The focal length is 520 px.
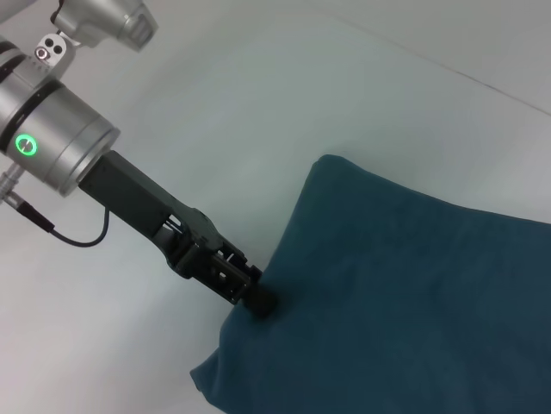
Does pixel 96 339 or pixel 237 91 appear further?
pixel 237 91

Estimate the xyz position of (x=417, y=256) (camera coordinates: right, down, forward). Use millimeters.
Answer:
(106, 37, 404)

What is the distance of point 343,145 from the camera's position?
19.27 inches

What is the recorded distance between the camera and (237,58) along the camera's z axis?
59.9cm

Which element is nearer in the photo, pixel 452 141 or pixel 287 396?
pixel 287 396

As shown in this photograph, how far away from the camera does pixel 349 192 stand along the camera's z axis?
44.3cm

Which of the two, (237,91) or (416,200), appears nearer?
(416,200)

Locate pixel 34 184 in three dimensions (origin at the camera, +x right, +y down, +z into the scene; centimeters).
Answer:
(-25.9, -2.5, 55.3)

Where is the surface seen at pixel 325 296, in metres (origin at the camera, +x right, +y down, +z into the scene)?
(0.034, 0.068, 0.401)

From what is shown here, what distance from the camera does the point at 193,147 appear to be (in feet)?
1.74

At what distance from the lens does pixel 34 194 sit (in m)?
0.54

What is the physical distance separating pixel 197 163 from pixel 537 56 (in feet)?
1.12

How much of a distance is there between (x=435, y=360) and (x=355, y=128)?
9.10 inches

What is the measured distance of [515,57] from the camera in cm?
50.6

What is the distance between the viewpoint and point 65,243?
49.6 centimetres

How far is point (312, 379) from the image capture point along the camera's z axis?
367 millimetres

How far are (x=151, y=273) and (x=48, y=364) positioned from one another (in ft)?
0.35

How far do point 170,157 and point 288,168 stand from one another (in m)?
0.13

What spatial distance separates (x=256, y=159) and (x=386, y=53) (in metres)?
0.18

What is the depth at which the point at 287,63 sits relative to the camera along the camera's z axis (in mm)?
574

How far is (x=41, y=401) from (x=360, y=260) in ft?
0.89
